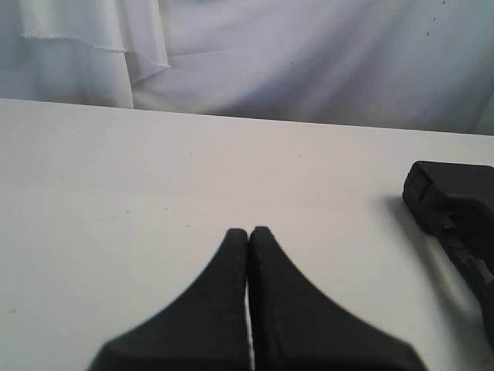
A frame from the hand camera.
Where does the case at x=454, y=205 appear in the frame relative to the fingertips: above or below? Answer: above
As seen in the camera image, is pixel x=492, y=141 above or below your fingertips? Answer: above
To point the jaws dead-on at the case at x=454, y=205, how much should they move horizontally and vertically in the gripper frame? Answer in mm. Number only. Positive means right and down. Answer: [222, 109]
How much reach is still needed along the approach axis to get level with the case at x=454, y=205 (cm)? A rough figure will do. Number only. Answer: 27
